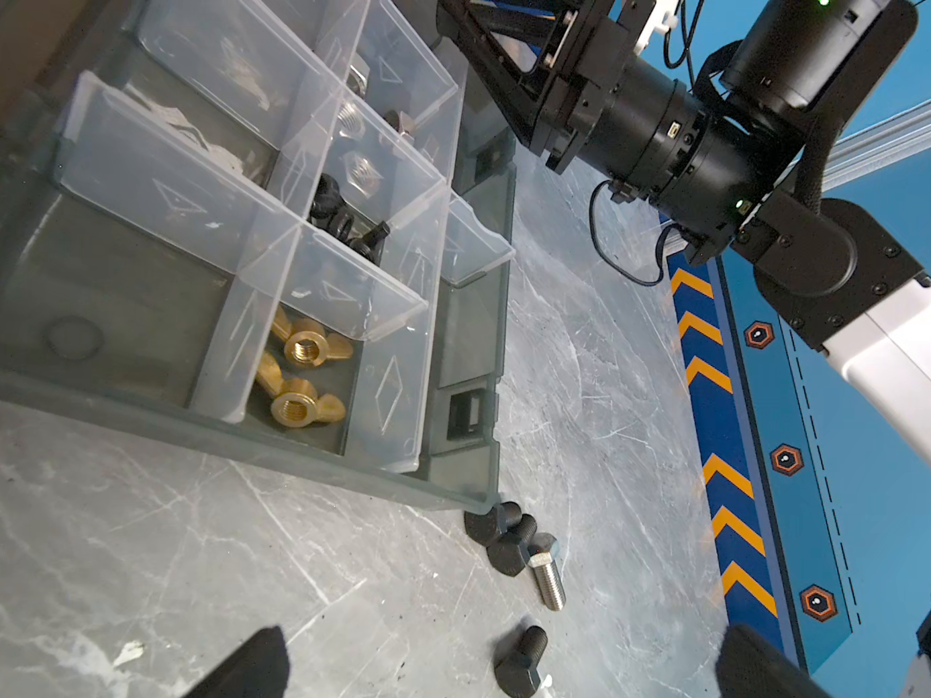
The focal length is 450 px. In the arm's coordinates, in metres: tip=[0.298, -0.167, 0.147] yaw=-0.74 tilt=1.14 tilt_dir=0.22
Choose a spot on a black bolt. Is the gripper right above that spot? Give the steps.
Black bolt: at (519, 666)
Spot straight below the gripper: (223, 623)
Error right in the picture ≈ 0.162 m
Error up in the picture ≈ -0.031 m
Picture right, in the arm's axes = (cos(yaw), sin(yaw)) = (cos(-0.74), sin(-0.74)) = (0.738, -0.674)
Picture up, in the arm's axes = (-sin(yaw), cos(yaw)) = (0.674, 0.738)
Move = error right × picture right + error up × picture up = 0.162 × (0.738, -0.674) + (-0.031) × (0.674, 0.738) = (0.099, -0.132) m
New position = tip + move = (0.298, -0.167) + (0.099, -0.132) = (0.397, -0.299) m
Distance to move = √(0.099² + (-0.132)²) = 0.165 m
Lined up (within 0.02 m)? 0.165 ≥ 0.02, so no
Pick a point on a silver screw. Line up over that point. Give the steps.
Silver screw: at (542, 563)
Spot straight below the gripper: (223, 623)
Error right in the picture ≈ 0.188 m
Error up in the picture ≈ 0.024 m
Picture right, in the arm's axes = (cos(yaw), sin(yaw)) = (cos(-0.74), sin(-0.74)) = (0.738, -0.674)
Picture up, in the arm's axes = (-sin(yaw), cos(yaw)) = (0.674, 0.738)
Move = error right × picture right + error up × picture up = 0.188 × (0.738, -0.674) + 0.024 × (0.674, 0.738) = (0.155, -0.109) m
New position = tip + move = (0.298, -0.167) + (0.155, -0.109) = (0.453, -0.276) m
Distance to move = √(0.155² + (-0.109)²) = 0.189 m
Lined up already (within 0.02 m)? 0.189 ≥ 0.02, so no
